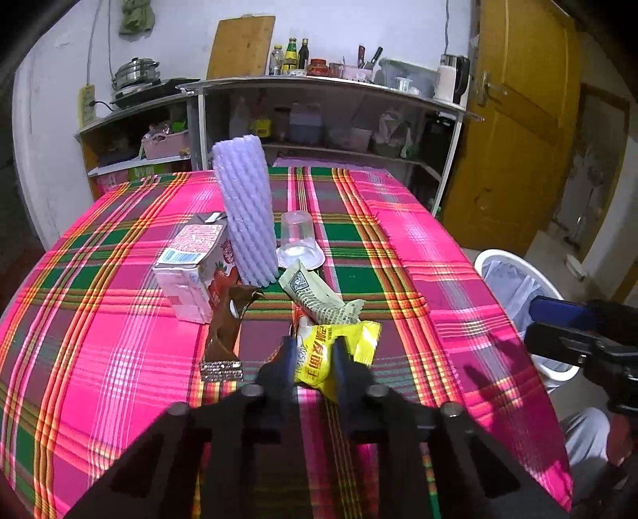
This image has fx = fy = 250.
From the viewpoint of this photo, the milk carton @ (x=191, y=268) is 13 cm away.
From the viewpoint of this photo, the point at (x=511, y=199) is 99 cm away.
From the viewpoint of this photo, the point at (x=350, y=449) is 11 cm away.
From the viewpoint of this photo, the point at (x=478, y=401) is 13 cm away.
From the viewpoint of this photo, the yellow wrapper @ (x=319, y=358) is 12 cm away.
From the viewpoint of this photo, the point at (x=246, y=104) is 91 cm away.
